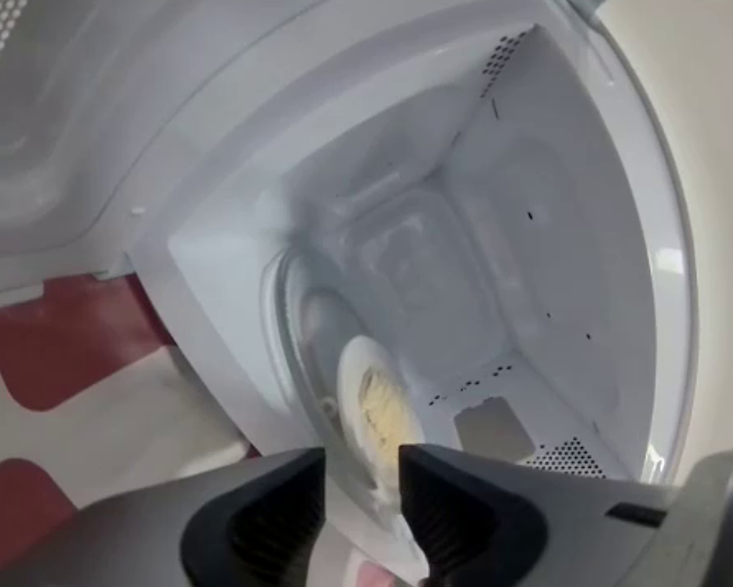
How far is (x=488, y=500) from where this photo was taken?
0.154 feet

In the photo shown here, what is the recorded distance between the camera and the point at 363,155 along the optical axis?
19.6 centimetres

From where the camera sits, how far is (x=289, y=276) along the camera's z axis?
159 millimetres

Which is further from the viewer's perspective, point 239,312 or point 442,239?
point 442,239

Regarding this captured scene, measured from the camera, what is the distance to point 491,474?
0.058 meters

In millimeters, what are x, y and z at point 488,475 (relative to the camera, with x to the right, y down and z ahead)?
(37, 52, 57)

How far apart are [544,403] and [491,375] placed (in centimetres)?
9.7

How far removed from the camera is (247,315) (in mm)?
113

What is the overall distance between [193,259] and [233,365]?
0.161 ft

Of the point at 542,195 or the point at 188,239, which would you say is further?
the point at 542,195

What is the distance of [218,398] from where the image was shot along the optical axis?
95 mm

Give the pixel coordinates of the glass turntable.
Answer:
(305,325)

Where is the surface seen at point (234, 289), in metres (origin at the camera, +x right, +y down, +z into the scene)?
(-0.064, -0.003, 0.112)

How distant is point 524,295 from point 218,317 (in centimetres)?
29.7

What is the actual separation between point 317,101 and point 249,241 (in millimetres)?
93

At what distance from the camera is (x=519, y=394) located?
25.9cm

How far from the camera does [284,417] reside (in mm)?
100

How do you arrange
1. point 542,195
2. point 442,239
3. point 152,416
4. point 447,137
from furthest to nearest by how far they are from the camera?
point 442,239
point 447,137
point 542,195
point 152,416
